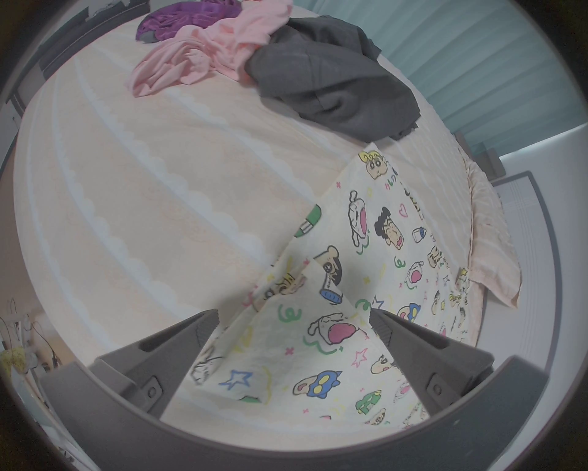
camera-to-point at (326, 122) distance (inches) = 6.7
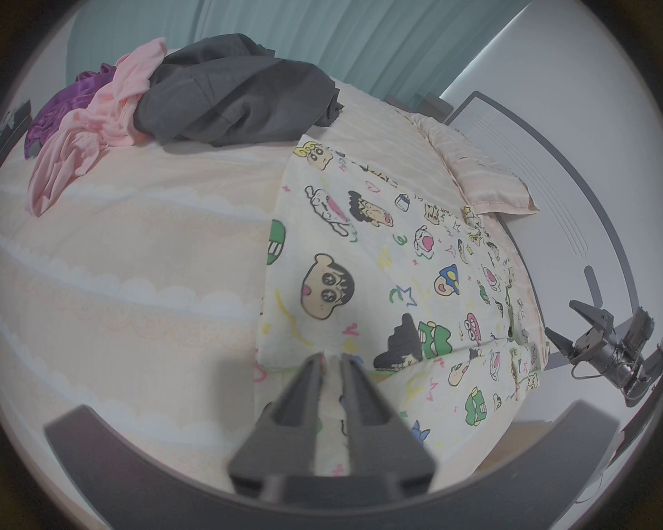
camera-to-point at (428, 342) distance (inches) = 5.7
